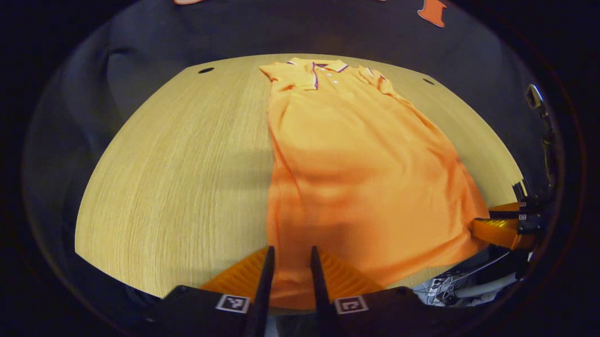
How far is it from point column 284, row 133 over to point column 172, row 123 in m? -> 0.221
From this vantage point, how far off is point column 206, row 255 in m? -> 0.137
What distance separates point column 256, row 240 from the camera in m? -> 0.152
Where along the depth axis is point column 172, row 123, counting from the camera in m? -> 0.261
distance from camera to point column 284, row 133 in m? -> 0.234
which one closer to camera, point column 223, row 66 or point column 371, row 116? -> point column 371, row 116
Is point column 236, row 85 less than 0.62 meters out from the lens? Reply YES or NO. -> YES
